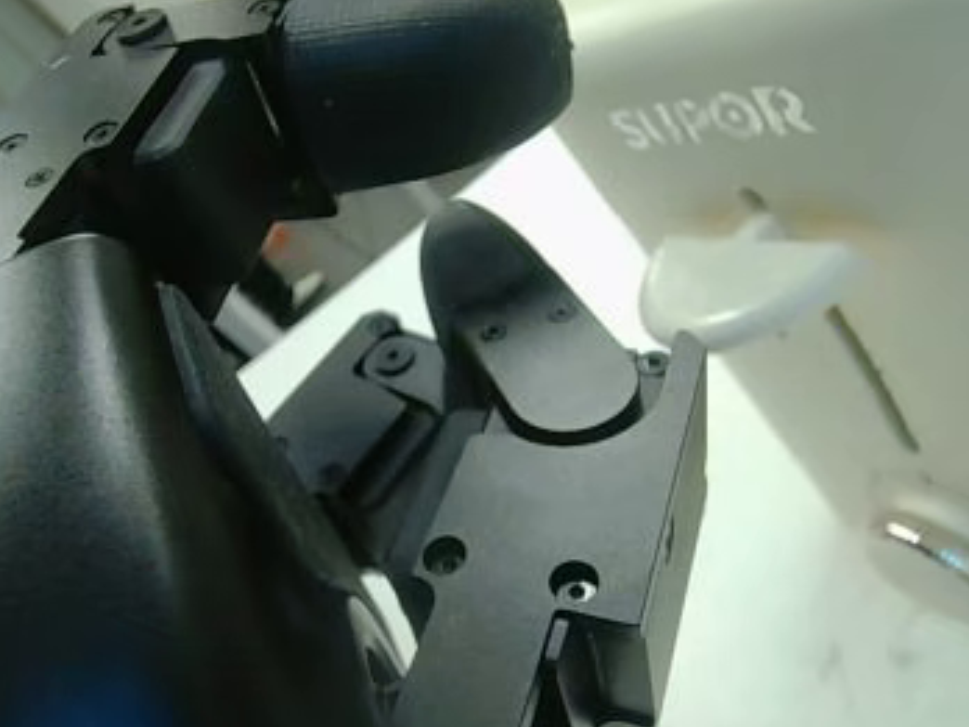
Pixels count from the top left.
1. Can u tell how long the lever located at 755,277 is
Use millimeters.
31 millimeters
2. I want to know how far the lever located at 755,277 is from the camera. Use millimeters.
118 millimeters
